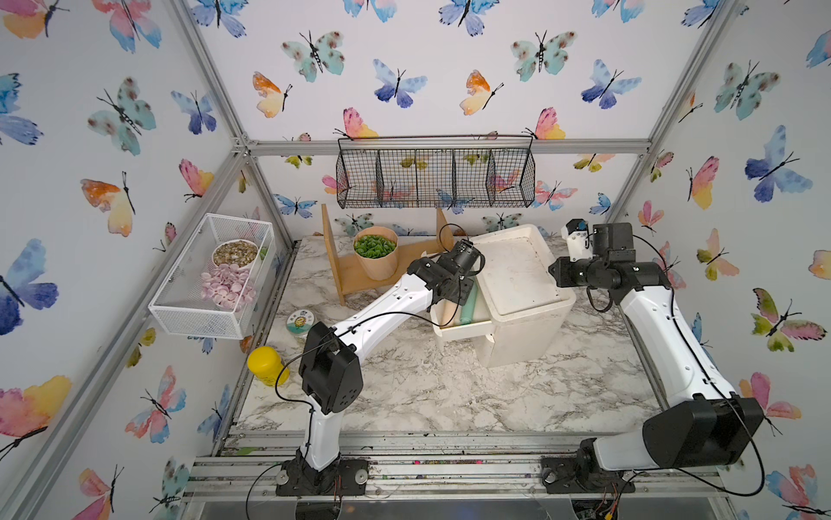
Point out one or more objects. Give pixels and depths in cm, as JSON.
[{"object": "round green tin", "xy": [300, 322], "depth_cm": 92.1}]
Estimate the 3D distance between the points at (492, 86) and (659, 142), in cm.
50.6
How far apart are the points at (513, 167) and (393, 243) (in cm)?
42.9
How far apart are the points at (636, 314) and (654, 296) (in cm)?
3.8
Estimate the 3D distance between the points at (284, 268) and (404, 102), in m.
0.729
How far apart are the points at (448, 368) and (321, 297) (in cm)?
47.9
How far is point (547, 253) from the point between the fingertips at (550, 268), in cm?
4.0
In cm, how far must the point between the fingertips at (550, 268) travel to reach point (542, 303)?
10.4
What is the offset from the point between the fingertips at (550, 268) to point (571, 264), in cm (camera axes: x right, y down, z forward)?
0.5, -0.4, -10.9
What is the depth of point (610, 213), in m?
1.155
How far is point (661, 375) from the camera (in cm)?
47.3
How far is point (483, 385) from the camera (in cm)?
89.4
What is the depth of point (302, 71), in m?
0.823
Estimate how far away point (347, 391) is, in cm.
50.3
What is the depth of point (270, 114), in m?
0.899
